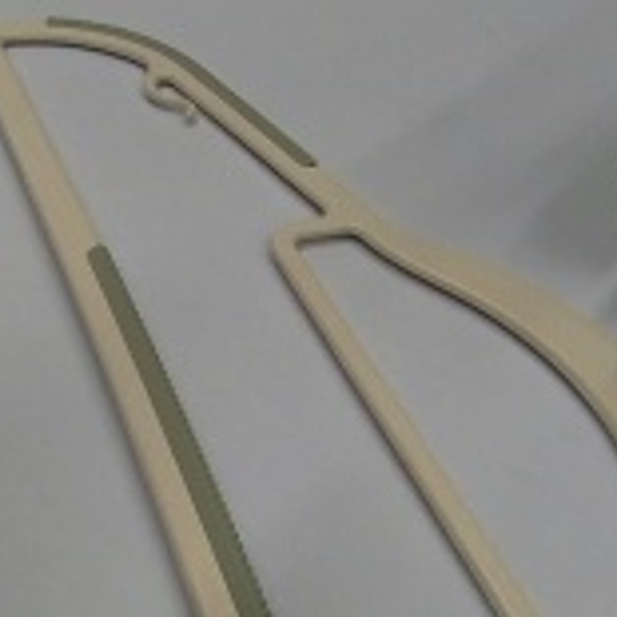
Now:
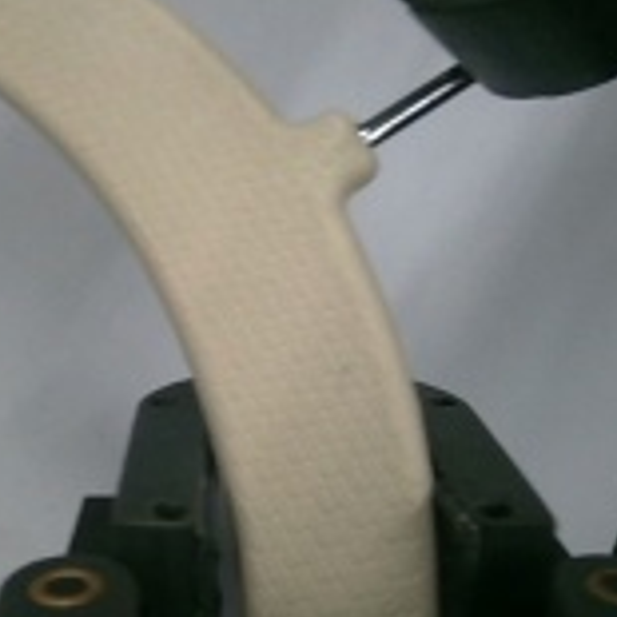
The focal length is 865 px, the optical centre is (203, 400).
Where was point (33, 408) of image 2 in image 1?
[515, 410]
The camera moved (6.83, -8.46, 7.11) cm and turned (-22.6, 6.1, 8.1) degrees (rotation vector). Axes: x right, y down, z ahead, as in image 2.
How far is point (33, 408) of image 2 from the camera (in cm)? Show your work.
Same point in image 1: (515, 410)
Lens distortion: small
With the camera's turn undone = (515, 410) rotated by (22.6, -6.1, -8.1) degrees = (409, 16)
Parallax in y = 16 - 408 = -392 px
Pixels from centre = 16 - 400 = -384 px
Depth = (focal length × move down - pixels from centre × move ahead) / parallax = (865 × (-8.46) - (-384) × 7.11) / (-392) = (-7317.9 - (-2730.24)) / (-392) = -4587.66 / (-392) = 11.7 cm
